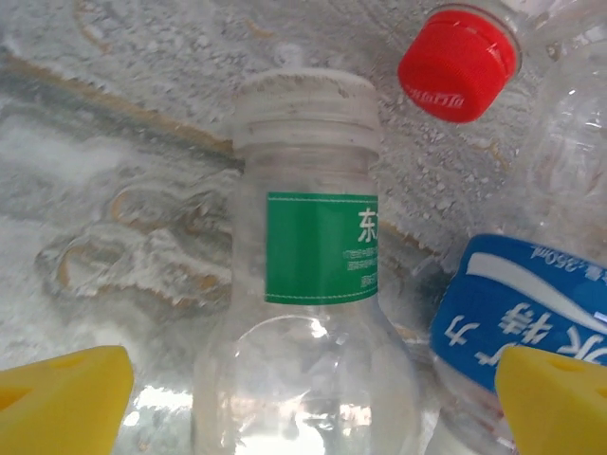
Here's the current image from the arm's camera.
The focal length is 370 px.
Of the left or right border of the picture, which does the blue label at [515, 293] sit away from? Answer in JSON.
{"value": "left"}
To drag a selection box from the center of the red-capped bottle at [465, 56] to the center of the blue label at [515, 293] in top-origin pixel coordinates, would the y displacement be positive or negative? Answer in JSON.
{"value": "positive"}
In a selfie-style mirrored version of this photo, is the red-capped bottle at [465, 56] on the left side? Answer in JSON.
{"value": "yes"}
